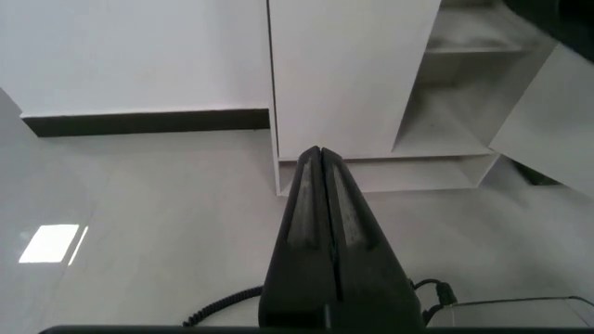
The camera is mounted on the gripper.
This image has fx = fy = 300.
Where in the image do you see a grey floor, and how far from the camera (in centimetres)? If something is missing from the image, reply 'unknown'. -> (x=139, y=204), 74.6 centimeters
